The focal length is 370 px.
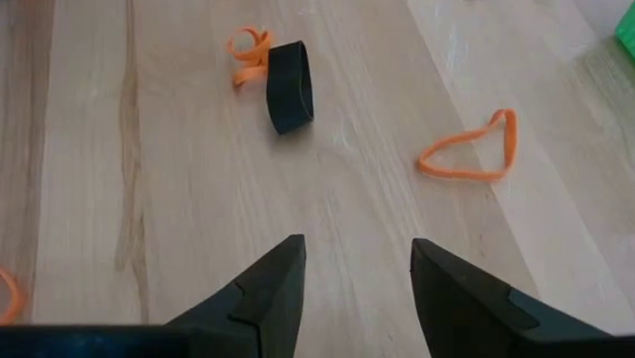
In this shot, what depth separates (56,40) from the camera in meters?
0.226

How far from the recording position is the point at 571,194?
212mm

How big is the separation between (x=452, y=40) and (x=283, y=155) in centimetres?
15.2

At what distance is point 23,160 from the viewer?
19.1 cm

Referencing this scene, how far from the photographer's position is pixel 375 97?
0.230 meters

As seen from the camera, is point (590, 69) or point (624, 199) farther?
point (590, 69)

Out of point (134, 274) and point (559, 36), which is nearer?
point (134, 274)

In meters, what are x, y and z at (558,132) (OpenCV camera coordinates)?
(0.155, -0.030, 0.231)

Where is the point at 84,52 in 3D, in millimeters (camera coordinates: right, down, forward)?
(-140, -76, 224)

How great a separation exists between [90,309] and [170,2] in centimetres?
19.5

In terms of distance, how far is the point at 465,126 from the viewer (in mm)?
226

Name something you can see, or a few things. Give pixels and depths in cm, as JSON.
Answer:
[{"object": "counter", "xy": [189, 151], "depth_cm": 20.2}]

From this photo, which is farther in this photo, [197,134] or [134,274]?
[197,134]

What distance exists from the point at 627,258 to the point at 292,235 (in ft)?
0.668

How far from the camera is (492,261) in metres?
0.189

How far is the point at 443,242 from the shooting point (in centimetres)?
19.2

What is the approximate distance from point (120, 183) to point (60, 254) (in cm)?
4.2

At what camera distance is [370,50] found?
247mm
